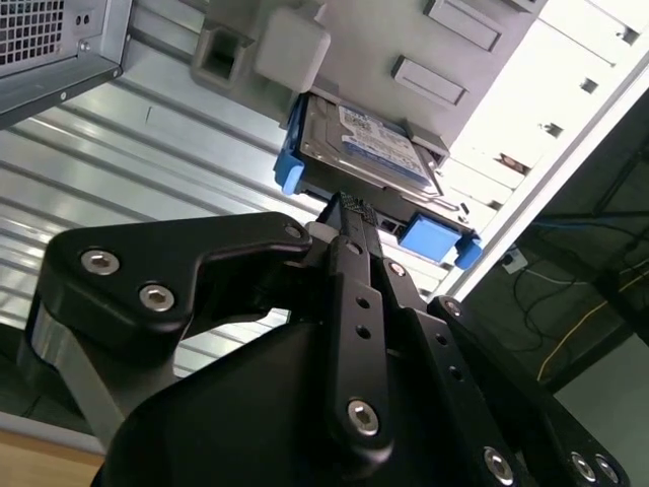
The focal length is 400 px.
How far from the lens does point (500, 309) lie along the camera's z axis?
153.1 cm

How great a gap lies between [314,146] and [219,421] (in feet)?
0.525

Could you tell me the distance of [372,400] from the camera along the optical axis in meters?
0.067

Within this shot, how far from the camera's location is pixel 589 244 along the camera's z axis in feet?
4.388

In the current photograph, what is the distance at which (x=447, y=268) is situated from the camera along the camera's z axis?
42.2 centimetres

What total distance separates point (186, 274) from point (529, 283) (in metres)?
1.583

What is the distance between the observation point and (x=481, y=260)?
416 millimetres

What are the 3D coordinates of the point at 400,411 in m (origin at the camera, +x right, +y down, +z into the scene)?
(0.015, 0.032, 0.076)

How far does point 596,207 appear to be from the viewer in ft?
4.096

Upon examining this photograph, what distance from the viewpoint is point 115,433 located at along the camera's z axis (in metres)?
0.060

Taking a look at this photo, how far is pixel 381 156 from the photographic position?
0.776 ft

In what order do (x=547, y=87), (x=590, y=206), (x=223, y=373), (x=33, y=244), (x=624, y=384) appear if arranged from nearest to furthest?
(x=223, y=373), (x=547, y=87), (x=33, y=244), (x=590, y=206), (x=624, y=384)

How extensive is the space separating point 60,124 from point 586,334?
6.023 ft

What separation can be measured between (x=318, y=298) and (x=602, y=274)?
1.642 m

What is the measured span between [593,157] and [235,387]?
4.584 feet

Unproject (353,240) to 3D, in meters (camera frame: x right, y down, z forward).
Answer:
(0.010, 0.000, 0.126)

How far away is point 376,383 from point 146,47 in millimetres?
330

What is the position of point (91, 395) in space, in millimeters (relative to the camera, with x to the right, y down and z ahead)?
(-37, 25, 65)

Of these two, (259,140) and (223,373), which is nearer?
(223,373)

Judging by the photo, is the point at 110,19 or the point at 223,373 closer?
the point at 223,373

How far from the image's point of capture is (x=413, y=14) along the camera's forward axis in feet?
0.940

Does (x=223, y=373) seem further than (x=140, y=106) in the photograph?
No

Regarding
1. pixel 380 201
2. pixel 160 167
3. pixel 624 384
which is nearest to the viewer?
pixel 380 201
